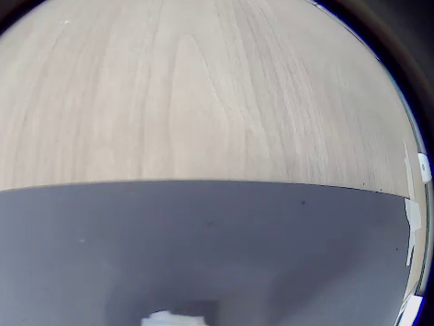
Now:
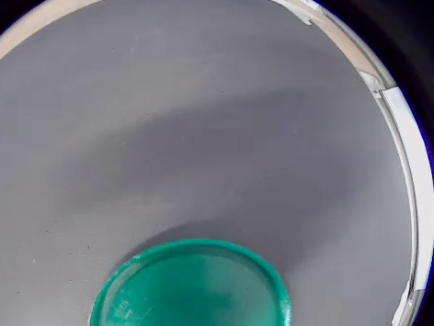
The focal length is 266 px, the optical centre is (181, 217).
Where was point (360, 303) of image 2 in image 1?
out of view
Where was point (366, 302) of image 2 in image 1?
out of view
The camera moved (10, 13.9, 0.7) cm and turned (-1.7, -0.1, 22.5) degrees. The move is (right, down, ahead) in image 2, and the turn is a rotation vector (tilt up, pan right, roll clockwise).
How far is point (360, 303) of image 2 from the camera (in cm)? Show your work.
Match in image 1: out of view, so can't triangulate
Depth by eye ≈ 10.8 cm
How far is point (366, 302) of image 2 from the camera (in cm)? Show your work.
Match in image 1: out of view, so can't triangulate
Depth by eye ≈ 10.9 cm
